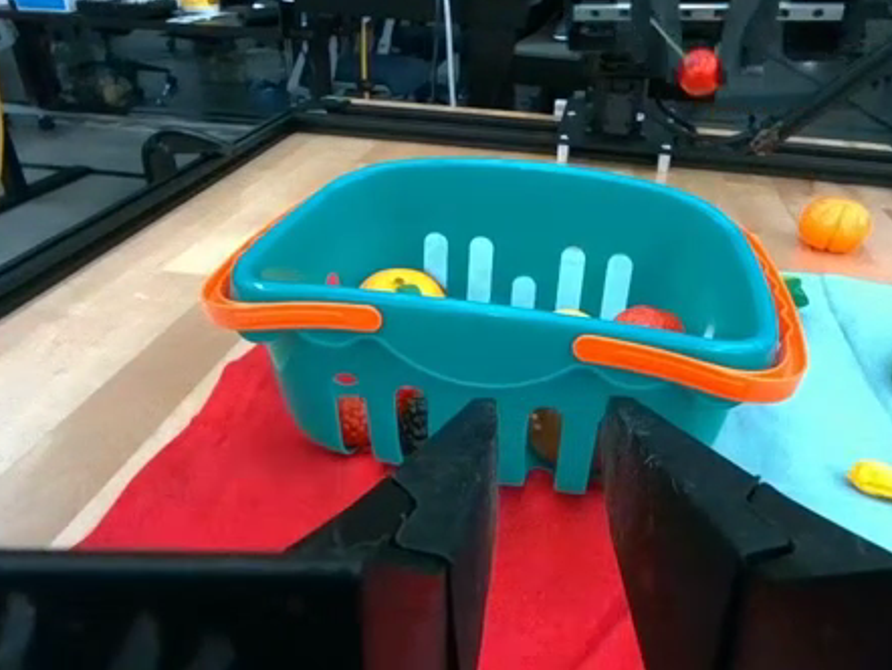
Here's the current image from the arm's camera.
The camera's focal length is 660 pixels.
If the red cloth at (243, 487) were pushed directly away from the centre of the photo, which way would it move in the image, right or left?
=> Left.
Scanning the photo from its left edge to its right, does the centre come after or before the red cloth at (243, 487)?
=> After.
